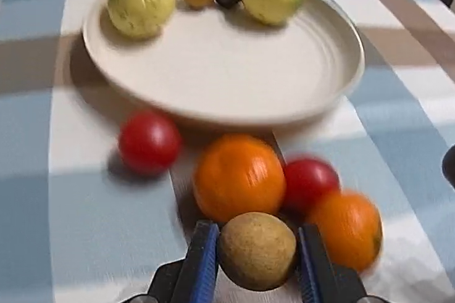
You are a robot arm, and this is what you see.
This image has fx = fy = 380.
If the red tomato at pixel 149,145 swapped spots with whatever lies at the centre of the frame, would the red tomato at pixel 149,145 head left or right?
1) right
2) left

1

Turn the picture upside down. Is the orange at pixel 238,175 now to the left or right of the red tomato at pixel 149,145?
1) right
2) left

2

